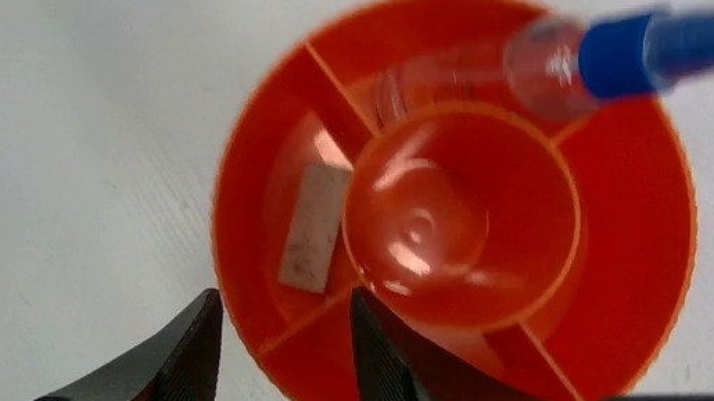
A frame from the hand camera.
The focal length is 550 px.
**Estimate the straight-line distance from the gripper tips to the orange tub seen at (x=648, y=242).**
The gap from the gripper tips to the orange tub seen at (x=648, y=242) is around 0.11 m.

